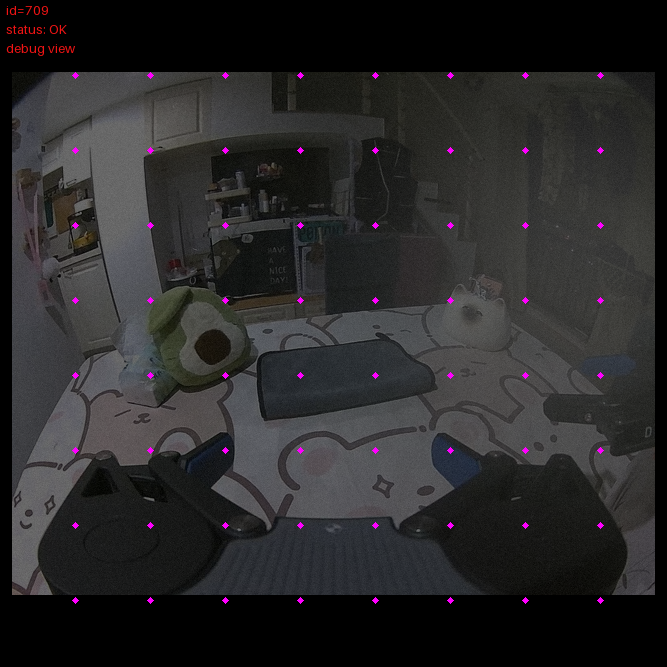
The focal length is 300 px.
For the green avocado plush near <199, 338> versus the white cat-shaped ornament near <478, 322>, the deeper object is the white cat-shaped ornament.
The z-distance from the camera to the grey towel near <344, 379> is 53 centimetres.
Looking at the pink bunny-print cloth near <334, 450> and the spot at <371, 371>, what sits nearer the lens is the pink bunny-print cloth near <334, 450>.
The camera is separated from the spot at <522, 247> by 247 centimetres.
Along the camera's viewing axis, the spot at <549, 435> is 41 centimetres out.
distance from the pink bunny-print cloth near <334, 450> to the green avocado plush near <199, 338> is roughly 31 centimetres
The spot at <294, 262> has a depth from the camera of 218 centimetres.
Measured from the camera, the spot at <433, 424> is 45 centimetres away.
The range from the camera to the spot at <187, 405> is 49 centimetres.
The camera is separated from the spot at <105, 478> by 7 centimetres.
